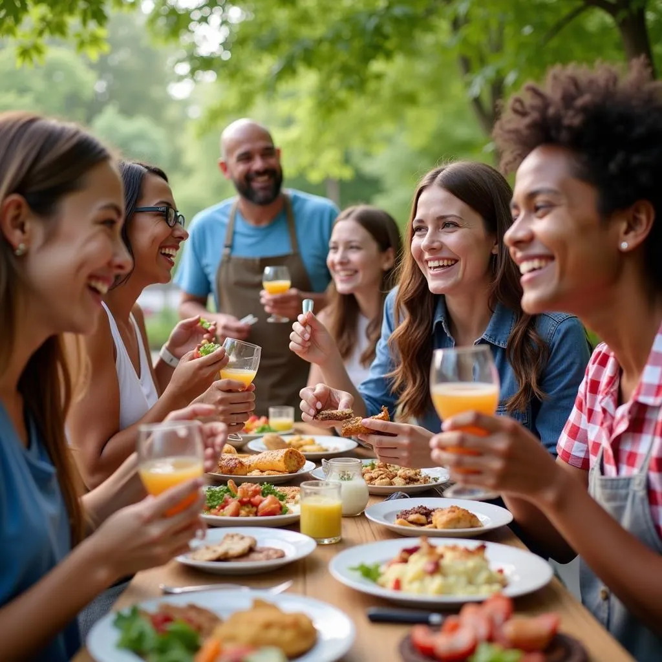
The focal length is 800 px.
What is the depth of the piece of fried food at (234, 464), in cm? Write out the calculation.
Opposite edges: (218, 465), (247, 465)
Physical size ≈ 12.4 cm
Size in pixels = 247 − 218 = 29 px
Distance = focal length × physical size ÷ size in pixels = 800 × 12.4 ÷ 29 = 342.1 cm
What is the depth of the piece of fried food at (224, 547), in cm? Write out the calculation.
Opposite edges: (188, 555), (256, 540)
Physical size ≈ 19.6 cm
Size in pixels = √((256 − 188)² + (555 − 540)²) = 70 px
Distance = focal length × physical size ÷ size in pixels = 800 × 19.6 ÷ 70 = 224.0 cm
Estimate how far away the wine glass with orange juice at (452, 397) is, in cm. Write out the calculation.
Opposite edges: (465, 346), (465, 498)
Physical size ≈ 38.9 cm
Size in pixels = 498 − 346 = 152 px
Distance = focal length × physical size ÷ size in pixels = 800 × 38.9 ÷ 152 = 204.7 cm
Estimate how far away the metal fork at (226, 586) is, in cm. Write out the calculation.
Opposite edges: (161, 592), (290, 587)
Physical size ≈ 33.2 cm
Size in pixels = √((290 − 161)² + (592 − 587)²) = 129 px
Distance = focal length × physical size ÷ size in pixels = 800 × 33.2 ÷ 129 = 205.9 cm
